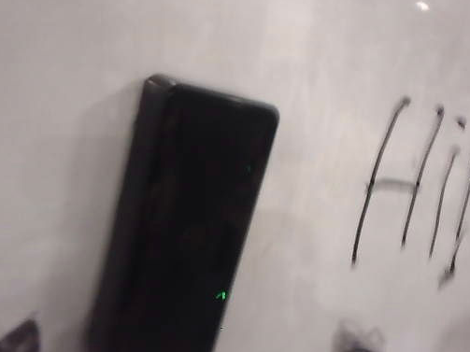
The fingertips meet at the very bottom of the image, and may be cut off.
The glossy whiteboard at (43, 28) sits one hundred four millimetres from the gripper's fingertips.
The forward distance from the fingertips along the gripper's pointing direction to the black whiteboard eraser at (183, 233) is fifty-seven millimetres.
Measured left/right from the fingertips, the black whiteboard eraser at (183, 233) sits seven millimetres to the left.
